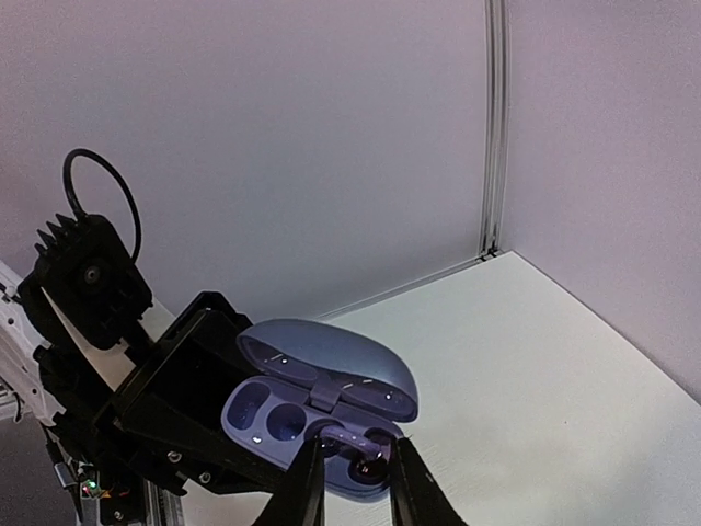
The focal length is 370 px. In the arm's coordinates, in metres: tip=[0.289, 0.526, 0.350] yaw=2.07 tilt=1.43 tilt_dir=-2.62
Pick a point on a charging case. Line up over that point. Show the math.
Charging case: pixel (326, 375)
Going straight down, the gripper lands at: (357, 459)
Error right in the picture: about -0.008 m
Error up in the picture: about 0.023 m
Picture right, in the arm's axes = (cos(yaw), sin(yaw)) = (cos(2.07), sin(2.07)) = (-0.479, 0.878)
Picture up, in the arm's axes = (-sin(yaw), cos(yaw)) = (-0.878, -0.479)
Move = error right * picture right + error up * picture up = -0.008 * (-0.479, 0.878) + 0.023 * (-0.878, -0.479) = (-0.016, -0.018) m
Target = tip + move = (0.289, 0.526) + (-0.016, -0.018) = (0.273, 0.508) m
Length of the move = sqrt((-0.016)^2 + (-0.018)^2) = 0.024 m
Lined up to begin with (within 0.02 m)? 0.024 >= 0.02, so no
